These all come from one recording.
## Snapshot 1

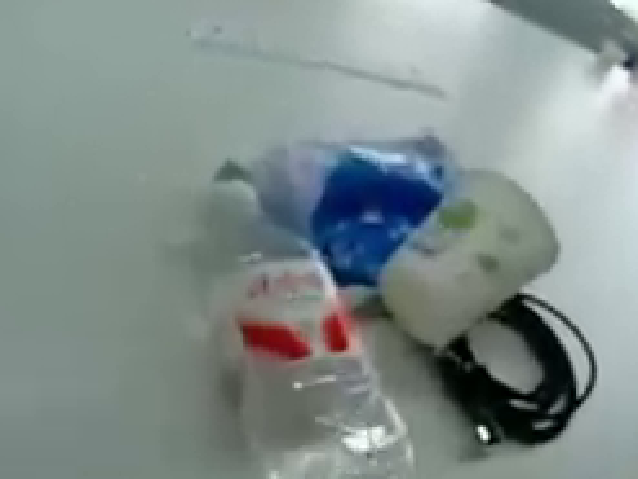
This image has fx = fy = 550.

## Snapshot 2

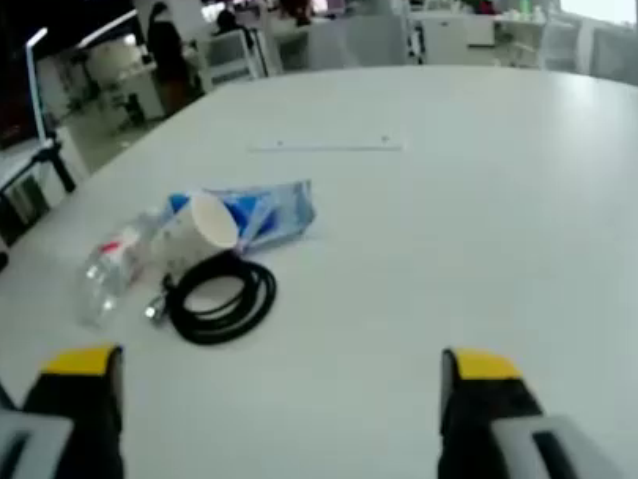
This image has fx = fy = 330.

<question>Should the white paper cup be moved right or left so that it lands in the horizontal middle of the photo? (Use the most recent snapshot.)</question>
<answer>right</answer>
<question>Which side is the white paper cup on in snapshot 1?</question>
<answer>right</answer>
